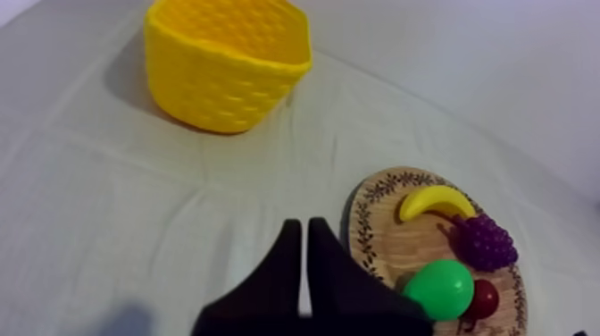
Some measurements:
> Is pixel (326, 71) less than 0.37 m from the camera? Return JSON.
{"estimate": false}
> Determine whether pixel (277, 190) is positioned farther from the camera than pixel (73, 163). Return JSON.
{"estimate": true}
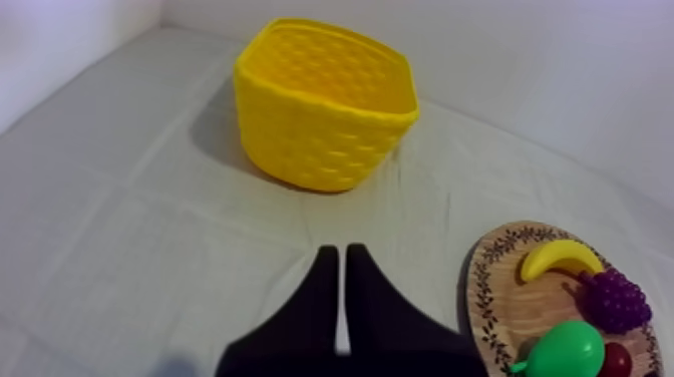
> Is pixel (458, 115) less than 0.3 m from the camera? Return JSON.
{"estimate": false}
> Determine whether pixel (552, 100) is positioned farther from the camera than pixel (192, 335). Return JSON.
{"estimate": true}
